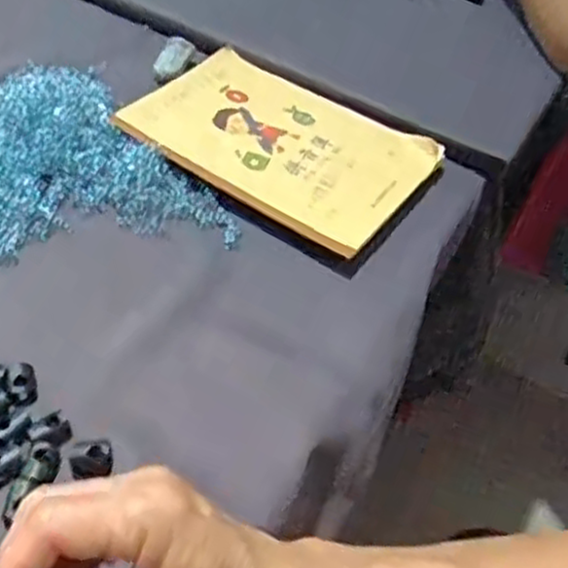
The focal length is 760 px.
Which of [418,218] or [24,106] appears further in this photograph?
[418,218]

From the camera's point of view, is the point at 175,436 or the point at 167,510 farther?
the point at 175,436

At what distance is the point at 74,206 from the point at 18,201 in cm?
3.6

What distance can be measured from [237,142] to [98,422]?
222 millimetres

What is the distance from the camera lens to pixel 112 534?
273mm

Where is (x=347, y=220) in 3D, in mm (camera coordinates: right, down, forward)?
(43, -43, 511)

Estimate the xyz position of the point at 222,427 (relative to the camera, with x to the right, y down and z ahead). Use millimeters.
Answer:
(-38, 88, 476)

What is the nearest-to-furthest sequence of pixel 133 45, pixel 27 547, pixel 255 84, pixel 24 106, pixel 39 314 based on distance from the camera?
pixel 27 547 → pixel 39 314 → pixel 24 106 → pixel 255 84 → pixel 133 45

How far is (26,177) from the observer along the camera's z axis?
50.1cm

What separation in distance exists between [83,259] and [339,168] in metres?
0.19

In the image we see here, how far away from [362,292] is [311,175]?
3.97 inches

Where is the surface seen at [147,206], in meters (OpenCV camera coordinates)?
(-0.092, -0.052, 0.511)

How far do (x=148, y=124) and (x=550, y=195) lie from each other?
46.1 centimetres

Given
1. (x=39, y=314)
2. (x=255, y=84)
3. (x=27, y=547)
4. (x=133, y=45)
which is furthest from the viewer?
(x=133, y=45)

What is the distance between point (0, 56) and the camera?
72.9 cm

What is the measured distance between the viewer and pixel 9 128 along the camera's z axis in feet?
1.71

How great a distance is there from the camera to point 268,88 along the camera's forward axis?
24.25 inches

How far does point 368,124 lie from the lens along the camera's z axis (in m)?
0.59

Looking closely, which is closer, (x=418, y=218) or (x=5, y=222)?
(x=5, y=222)

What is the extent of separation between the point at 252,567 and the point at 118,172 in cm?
31.3

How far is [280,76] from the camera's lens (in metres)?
0.63

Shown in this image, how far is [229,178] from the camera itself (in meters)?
0.53

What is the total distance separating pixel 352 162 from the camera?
0.55m
